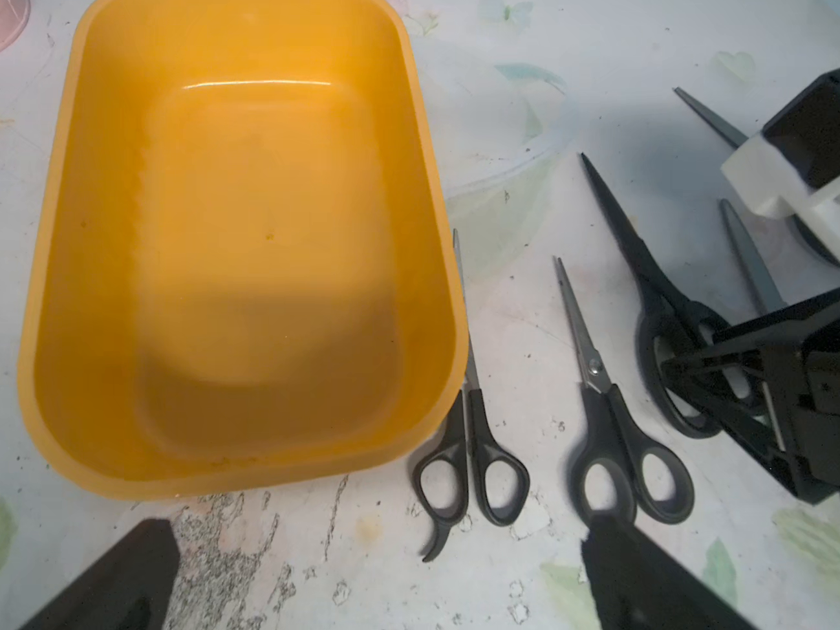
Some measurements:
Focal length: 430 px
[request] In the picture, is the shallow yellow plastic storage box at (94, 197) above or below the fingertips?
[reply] Above.
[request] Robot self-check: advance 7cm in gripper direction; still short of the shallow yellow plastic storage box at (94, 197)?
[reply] Yes.
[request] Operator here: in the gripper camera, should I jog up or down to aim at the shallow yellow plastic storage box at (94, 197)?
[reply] Up.
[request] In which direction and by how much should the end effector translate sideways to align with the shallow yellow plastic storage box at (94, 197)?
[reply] Left by 12.9cm.
